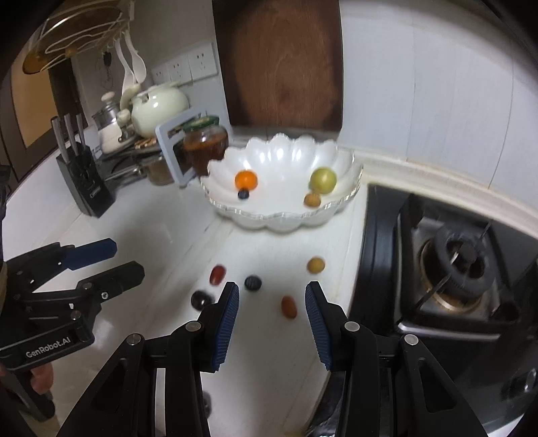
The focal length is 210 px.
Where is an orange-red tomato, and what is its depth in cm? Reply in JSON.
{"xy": [288, 306], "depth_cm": 22.6}
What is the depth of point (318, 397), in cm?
15.6
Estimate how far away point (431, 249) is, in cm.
22.0
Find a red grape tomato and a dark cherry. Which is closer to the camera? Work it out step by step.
Red grape tomato: at (217, 274), depth ≈ 26.7 cm
Dark cherry: at (201, 298), depth ≈ 23.4 cm
Comparison: 23.4 < 26.7
Closer to the camera: dark cherry
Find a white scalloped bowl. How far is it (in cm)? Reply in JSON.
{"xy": [286, 220], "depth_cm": 26.0}
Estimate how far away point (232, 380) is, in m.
0.178
